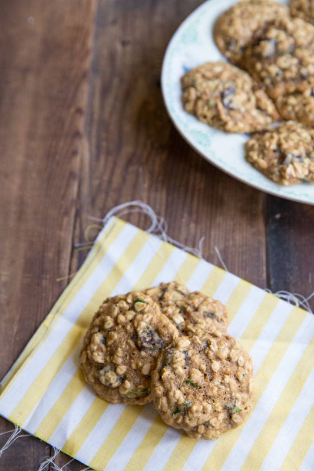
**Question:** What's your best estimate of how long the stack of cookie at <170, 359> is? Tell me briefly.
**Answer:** Roughly 11 cm at its longest.

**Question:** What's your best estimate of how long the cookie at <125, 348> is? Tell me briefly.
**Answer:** Roughly 7 cm at its longest.

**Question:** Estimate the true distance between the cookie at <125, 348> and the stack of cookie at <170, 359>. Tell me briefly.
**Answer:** Around 3 cm, point to point.

